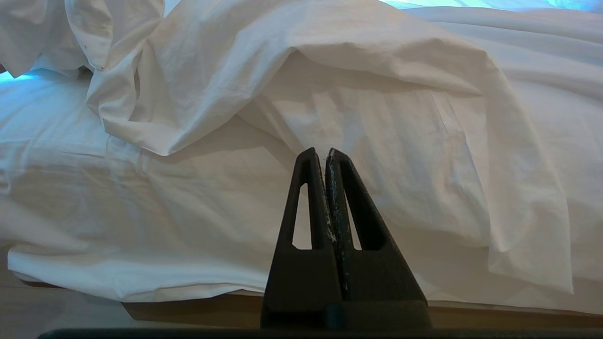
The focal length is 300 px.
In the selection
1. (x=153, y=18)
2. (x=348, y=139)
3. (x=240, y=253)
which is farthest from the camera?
(x=240, y=253)

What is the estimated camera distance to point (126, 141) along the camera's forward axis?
15.04 inches

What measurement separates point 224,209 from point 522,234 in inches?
12.86

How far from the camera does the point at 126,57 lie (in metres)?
0.345

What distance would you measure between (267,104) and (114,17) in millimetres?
207

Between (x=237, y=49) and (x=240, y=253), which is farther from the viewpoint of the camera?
(x=240, y=253)

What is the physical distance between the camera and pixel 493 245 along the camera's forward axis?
0.289 m

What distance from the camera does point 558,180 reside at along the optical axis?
283mm

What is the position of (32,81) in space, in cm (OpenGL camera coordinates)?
(-42.7, 13.9, -47.7)

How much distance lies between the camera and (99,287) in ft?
1.588

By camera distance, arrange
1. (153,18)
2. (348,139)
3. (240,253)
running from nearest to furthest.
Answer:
(348,139), (153,18), (240,253)

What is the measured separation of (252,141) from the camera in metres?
0.365

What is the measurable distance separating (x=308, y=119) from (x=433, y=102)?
0.112m

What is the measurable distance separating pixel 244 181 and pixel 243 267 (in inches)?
5.62

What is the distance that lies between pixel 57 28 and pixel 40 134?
146 millimetres

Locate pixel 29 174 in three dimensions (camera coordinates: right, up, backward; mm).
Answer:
(-380, -6, -418)

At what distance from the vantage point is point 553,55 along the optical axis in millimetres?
347

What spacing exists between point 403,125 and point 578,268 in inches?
9.48

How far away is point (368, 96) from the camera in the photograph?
10.62 inches

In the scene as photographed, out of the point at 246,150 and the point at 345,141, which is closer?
the point at 345,141

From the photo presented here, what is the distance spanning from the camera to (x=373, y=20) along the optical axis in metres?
0.257

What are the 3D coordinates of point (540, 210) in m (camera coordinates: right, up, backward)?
(0.219, -0.037, -0.283)

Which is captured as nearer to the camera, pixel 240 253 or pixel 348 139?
pixel 348 139
